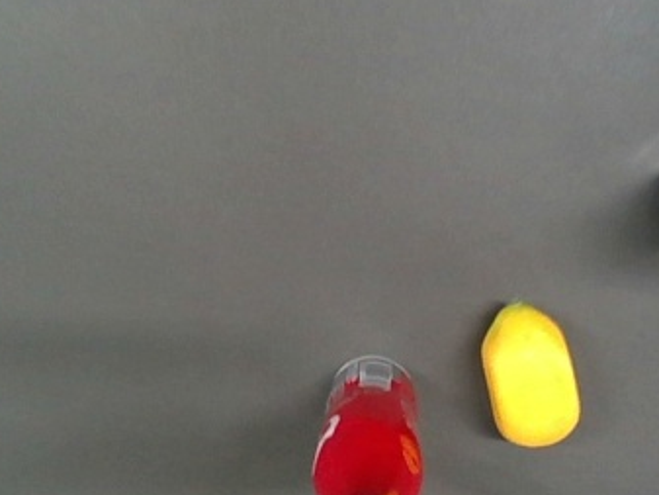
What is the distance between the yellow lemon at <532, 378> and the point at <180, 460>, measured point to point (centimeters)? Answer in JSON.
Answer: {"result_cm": 22.3}
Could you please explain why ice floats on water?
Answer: Ice floats because water expands as it freezes, making ice less dense than liquid water.
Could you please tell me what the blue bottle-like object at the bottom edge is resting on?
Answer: The bottle-like object at the bottom edge is actually red with a clear end, and it appears to be on a plain grey surface.
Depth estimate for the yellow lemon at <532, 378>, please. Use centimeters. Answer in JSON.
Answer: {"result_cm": 39.9}
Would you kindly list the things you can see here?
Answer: I can see a yellow, fruit-like object, a shiny red object with a clear end, and part of something dark at the right edge, all against a grey surface.
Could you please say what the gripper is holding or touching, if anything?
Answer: Nothing that I can clearly see.
